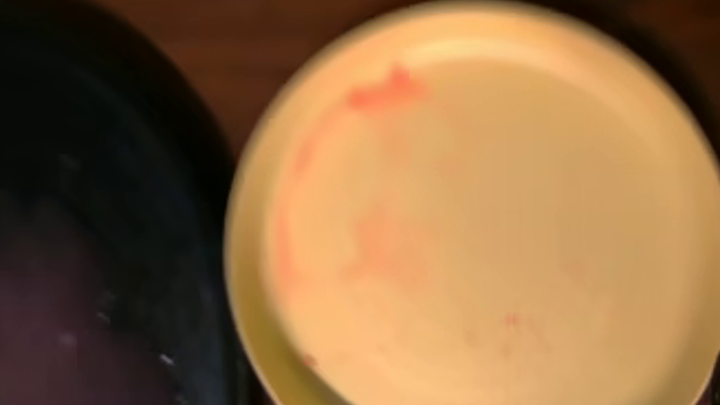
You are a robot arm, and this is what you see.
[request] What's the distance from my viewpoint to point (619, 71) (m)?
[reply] 0.254 m.
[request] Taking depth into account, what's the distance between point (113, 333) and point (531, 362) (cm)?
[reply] 18.7 cm.
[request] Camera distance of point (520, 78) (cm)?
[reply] 27.4 cm.
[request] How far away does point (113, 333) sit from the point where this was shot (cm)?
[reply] 33.0 cm.
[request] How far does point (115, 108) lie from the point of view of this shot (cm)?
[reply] 32.8 cm.
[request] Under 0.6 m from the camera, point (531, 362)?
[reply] Yep.
